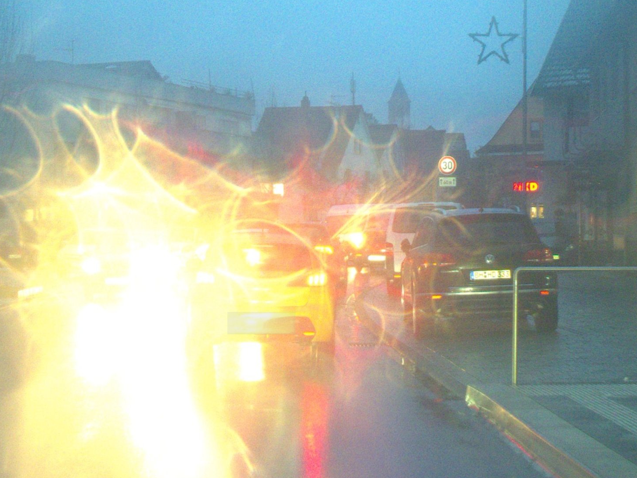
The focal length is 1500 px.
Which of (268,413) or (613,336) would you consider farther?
(613,336)

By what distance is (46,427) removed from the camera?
11321 mm

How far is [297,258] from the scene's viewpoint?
16377 millimetres

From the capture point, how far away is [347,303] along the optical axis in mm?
16649

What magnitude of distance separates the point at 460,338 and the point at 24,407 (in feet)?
27.5

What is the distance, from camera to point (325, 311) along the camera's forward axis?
16428 millimetres

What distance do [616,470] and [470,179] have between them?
129ft

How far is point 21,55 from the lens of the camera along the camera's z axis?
33.7 meters

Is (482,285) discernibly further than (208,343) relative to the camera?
Yes

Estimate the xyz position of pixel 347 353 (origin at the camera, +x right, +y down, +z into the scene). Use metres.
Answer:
(0.32, 1.24, 16.42)

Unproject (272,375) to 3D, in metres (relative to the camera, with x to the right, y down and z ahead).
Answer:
(-0.49, 1.46, 16.25)

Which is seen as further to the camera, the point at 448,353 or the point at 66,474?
the point at 448,353

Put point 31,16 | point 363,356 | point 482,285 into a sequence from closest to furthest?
point 363,356, point 482,285, point 31,16

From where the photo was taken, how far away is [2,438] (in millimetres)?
10737

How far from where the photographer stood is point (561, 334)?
1963 centimetres

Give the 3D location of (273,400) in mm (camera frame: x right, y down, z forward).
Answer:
(-485, 1732, 16280)

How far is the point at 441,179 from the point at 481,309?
28.5 meters

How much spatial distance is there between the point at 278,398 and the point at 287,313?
3.01 feet

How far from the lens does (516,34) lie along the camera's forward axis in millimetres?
38584

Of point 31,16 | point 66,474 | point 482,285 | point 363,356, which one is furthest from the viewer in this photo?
point 31,16

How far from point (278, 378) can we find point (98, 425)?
16.0 feet

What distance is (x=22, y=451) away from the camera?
10.1 m

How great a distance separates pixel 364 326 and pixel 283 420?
4.42ft
